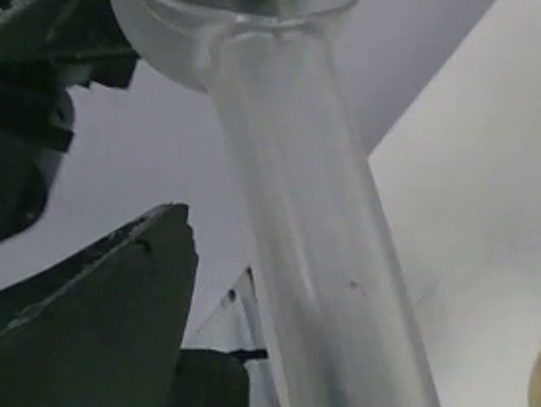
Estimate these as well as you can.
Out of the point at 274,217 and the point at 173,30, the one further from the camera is the point at 173,30.
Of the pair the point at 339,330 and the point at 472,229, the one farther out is the point at 472,229.
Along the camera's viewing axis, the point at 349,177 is 17 centimeters out.
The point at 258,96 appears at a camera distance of 18 centimeters.
